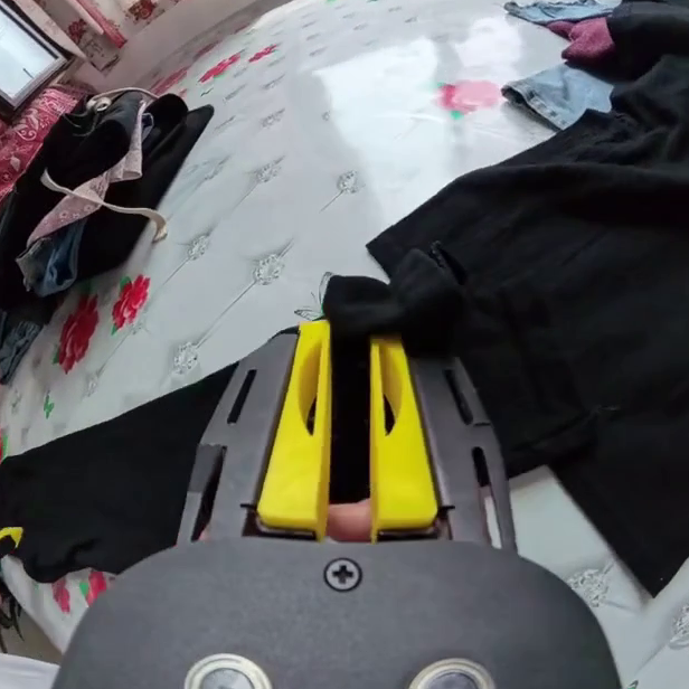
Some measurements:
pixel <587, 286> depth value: 191 millimeters.
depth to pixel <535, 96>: 244 millimeters.
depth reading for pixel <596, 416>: 165 millimeters.
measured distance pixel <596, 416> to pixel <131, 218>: 614 millimeters.
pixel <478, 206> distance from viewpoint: 242 millimeters.
